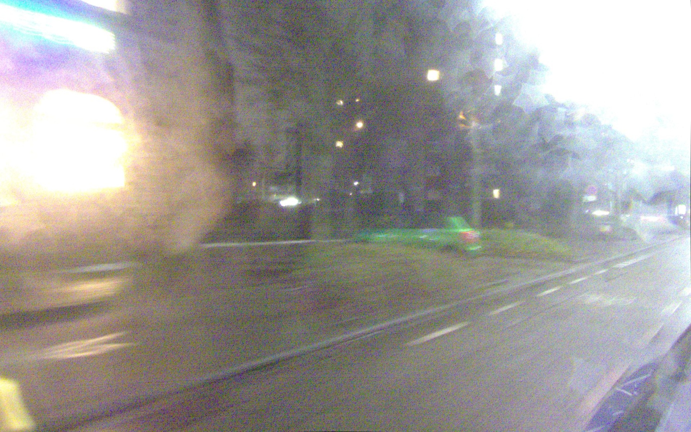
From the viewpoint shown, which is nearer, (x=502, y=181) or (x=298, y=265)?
(x=298, y=265)

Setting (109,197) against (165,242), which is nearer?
(109,197)

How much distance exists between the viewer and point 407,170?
47171 millimetres

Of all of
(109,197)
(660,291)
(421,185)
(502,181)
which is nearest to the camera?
(660,291)

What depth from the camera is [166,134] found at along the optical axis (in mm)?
9194

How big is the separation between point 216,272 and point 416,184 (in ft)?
129

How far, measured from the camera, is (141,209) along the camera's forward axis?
29.0 ft

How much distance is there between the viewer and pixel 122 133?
865 centimetres

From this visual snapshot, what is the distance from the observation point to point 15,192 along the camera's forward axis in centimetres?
734

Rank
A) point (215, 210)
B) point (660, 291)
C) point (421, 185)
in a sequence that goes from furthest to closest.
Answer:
point (421, 185) > point (215, 210) > point (660, 291)

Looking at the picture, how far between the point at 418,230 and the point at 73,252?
7.84 m

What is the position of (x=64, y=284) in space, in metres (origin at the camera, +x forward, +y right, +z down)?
(5.53, -4.29, 1.08)

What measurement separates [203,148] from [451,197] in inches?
1225

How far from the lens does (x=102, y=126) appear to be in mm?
8563

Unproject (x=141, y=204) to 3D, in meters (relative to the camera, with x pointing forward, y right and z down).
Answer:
(8.83, -4.92, -0.18)

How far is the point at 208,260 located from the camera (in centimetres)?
912

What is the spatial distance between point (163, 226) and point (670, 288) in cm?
1135

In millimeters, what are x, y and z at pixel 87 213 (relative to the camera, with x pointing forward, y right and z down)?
(8130, -5755, 29)

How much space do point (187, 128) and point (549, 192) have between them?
1232 inches

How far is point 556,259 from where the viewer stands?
444 inches

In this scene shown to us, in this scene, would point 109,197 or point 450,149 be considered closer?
point 109,197

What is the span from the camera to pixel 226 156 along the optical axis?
28044 millimetres

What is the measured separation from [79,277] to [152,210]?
3241 mm
